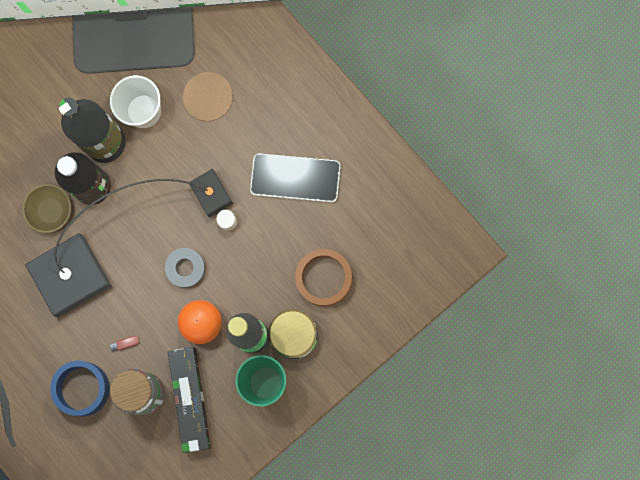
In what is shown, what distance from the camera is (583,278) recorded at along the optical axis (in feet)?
11.858

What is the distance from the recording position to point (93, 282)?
2784mm

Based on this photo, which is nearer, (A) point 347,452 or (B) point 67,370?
(B) point 67,370

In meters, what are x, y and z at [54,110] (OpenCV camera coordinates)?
(-0.481, -0.235, 2.876)

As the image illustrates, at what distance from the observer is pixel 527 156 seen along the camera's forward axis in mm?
3659

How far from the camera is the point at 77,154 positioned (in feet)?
8.866

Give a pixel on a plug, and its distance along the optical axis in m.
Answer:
[125, 343], 2.803 m

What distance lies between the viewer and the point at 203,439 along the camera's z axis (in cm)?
274.5

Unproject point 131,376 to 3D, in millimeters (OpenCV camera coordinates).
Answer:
(-317, 229, 2666)

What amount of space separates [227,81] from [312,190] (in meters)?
0.253

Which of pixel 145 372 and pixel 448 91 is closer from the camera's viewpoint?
pixel 145 372

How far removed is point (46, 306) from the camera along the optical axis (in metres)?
2.829

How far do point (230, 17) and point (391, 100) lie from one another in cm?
88.5

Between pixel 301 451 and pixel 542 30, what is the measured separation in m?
1.123

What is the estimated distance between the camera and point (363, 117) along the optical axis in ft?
9.313

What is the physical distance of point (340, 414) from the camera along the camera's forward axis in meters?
3.608

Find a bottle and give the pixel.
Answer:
[92,129]

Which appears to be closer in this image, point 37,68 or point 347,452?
point 37,68

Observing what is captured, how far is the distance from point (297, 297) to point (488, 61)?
111.7 centimetres
